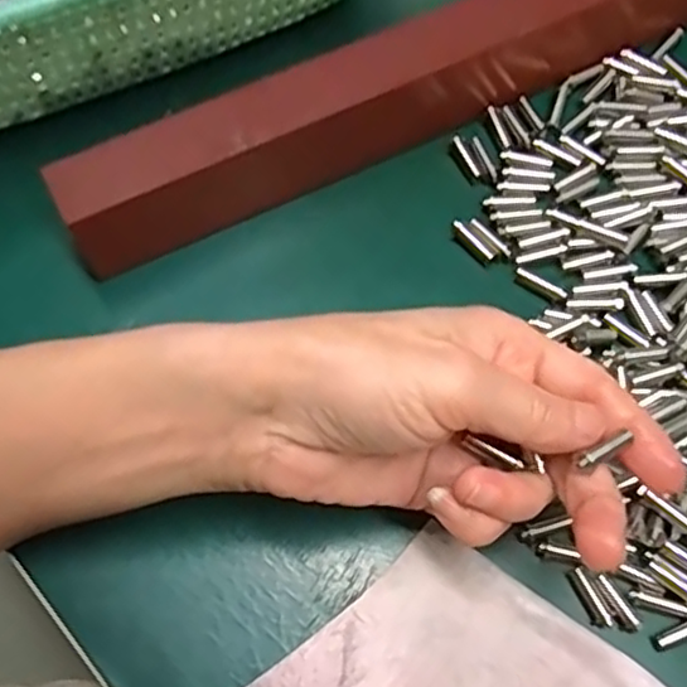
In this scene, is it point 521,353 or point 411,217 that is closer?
point 521,353

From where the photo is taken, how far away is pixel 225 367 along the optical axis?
0.214m

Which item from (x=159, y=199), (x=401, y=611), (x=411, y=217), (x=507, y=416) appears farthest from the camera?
(x=411, y=217)

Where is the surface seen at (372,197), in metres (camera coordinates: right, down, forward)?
(0.012, -0.057, 0.323)

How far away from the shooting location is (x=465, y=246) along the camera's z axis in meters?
0.309

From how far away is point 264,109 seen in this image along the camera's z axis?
291 mm

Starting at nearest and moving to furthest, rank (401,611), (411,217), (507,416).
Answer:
(507,416) < (401,611) < (411,217)

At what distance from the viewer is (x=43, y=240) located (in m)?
0.308

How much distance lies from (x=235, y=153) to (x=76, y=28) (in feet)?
0.243

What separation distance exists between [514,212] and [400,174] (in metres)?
0.050

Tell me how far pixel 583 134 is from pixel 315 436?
195 millimetres

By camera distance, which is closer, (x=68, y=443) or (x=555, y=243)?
(x=68, y=443)

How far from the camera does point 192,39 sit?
32.8cm

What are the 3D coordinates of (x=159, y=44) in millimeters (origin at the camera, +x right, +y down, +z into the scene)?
(-71, -113, 320)

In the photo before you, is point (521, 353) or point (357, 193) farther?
point (357, 193)

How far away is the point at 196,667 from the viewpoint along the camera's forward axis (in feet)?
0.785

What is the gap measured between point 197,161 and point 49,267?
0.074 m

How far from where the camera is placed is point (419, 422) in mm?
203

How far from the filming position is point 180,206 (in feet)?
0.961

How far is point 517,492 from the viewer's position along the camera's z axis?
21.7cm

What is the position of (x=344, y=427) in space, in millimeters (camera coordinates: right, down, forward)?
(0, 23, 207)

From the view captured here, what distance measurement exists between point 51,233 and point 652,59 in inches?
10.23

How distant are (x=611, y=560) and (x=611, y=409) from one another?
0.161ft
